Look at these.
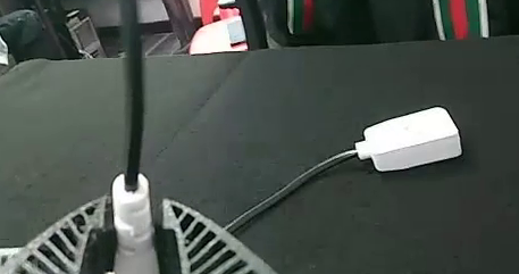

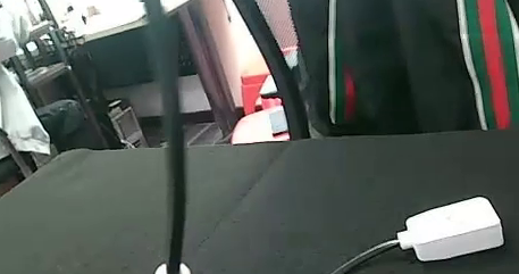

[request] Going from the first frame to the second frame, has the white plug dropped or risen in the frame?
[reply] dropped
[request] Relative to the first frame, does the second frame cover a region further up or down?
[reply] up
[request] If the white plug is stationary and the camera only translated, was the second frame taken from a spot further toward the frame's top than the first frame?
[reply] yes
